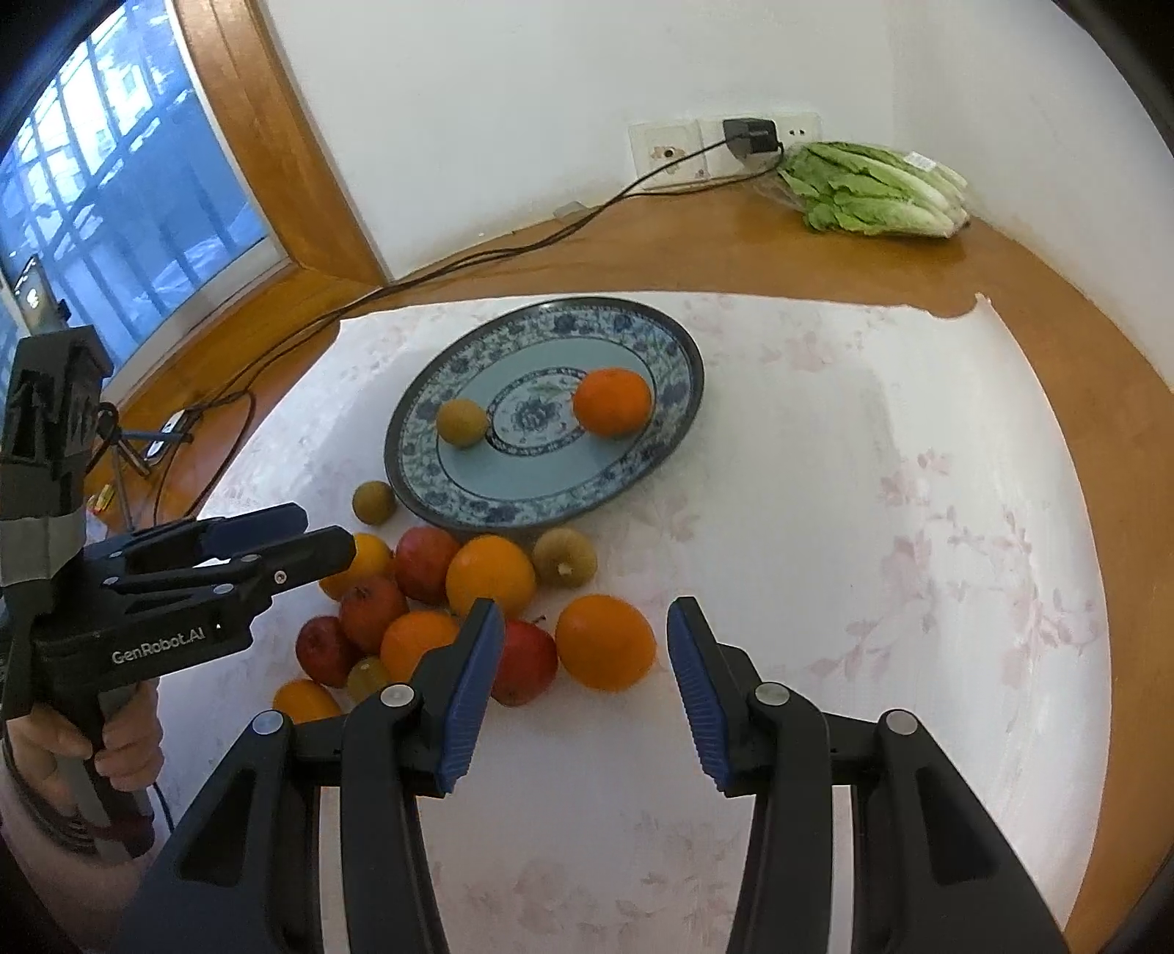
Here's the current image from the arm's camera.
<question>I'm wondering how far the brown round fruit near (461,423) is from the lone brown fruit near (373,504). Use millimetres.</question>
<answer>I get 63 mm.</answer>
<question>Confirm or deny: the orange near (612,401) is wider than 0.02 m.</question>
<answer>yes</answer>
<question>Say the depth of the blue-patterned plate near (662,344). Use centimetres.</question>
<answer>Looks like 24.1 cm.</answer>
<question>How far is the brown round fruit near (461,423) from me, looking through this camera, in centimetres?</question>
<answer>22.6 cm, roughly.</answer>
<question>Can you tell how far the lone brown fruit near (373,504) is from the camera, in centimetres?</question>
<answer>It's about 21.6 cm away.</answer>
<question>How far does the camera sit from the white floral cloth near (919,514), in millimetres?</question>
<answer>About 156 mm from the camera.</answer>
